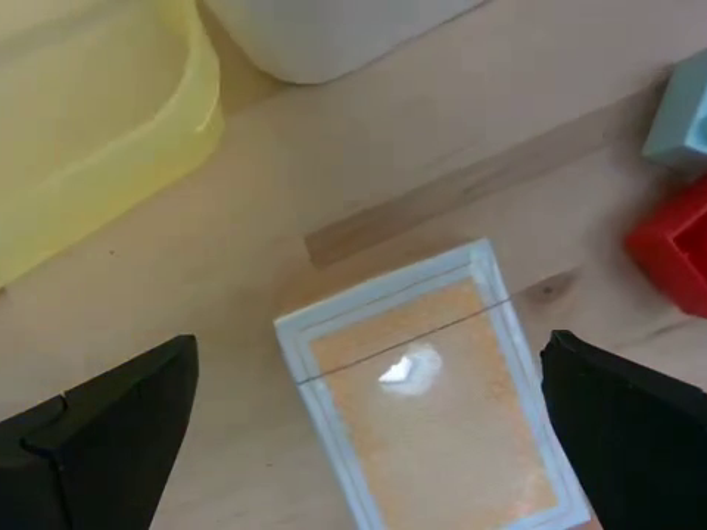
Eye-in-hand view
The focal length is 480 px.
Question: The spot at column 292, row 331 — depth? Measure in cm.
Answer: approximately 13.6 centimetres

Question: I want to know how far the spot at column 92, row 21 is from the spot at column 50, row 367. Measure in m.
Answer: approximately 0.112 metres

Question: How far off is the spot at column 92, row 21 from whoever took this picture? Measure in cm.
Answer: approximately 14.4 centimetres

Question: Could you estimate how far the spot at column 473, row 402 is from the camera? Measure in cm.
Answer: approximately 14.0 centimetres

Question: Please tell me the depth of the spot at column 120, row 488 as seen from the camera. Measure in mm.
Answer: approximately 72 millimetres

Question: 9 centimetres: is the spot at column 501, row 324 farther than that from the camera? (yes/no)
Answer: yes

